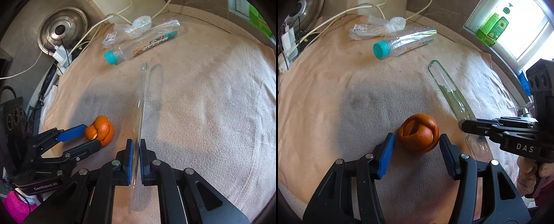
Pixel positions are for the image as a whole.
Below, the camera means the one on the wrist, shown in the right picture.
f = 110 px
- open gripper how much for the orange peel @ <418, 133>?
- The orange peel @ <418, 133>: about 1.7 inches.
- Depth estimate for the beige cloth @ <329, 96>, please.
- Roughly 4.6 inches from the viewpoint.
